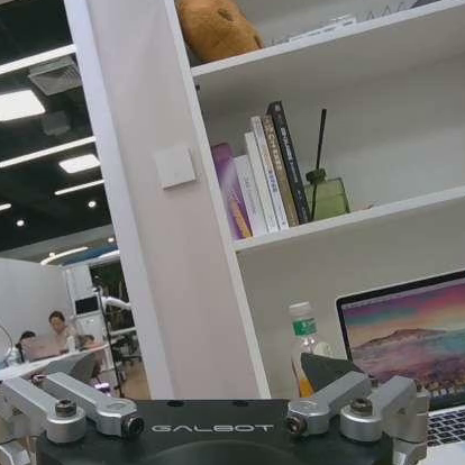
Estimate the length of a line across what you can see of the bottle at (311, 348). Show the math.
Actual span ≈ 6.6 cm
Edges: (292, 350), (329, 348)
Span in pixels = √((329 − 292)² + (350 − 348)²) = 37 px
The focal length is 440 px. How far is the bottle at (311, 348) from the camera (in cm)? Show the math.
Depth = focal length × actual span / span in pixels = 440 × 6.6 / 37 = 78.5 cm
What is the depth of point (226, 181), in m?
0.889
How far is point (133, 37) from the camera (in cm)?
112.8
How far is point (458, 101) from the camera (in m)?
1.022
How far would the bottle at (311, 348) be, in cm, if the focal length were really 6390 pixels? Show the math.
Depth = focal length × actual span / span in pixels = 6390 × 6.6 / 37 = 1139.8 cm
